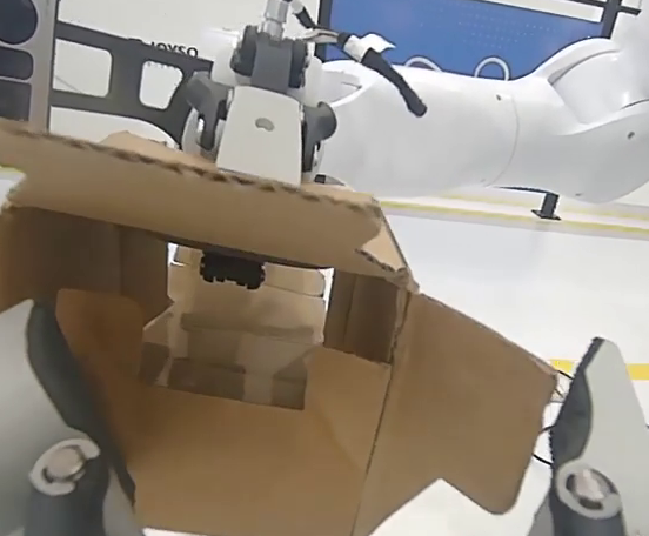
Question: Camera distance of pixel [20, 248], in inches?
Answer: 4.2 inches.

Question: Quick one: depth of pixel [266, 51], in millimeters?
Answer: 178 millimeters.

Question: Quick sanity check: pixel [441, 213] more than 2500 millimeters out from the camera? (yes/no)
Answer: Yes.

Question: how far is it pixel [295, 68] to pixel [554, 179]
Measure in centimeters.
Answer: 33.2 centimeters.

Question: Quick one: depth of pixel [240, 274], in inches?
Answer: 7.9 inches.

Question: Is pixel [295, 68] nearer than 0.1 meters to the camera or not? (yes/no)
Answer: No.

